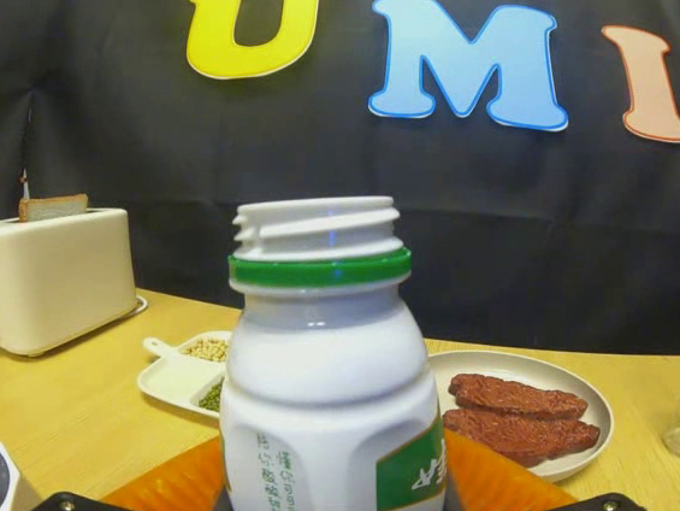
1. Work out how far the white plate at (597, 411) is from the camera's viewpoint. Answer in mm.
The depth is 243 mm.
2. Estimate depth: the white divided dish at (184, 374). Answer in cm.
30.6 cm or so.
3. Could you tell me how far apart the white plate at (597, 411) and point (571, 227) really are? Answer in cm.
Looks like 37.5 cm.
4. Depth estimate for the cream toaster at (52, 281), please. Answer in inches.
Close to 13.9 in.
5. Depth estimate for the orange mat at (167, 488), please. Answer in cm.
Roughly 8.2 cm.
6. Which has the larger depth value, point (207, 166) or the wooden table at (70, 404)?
That's point (207, 166).
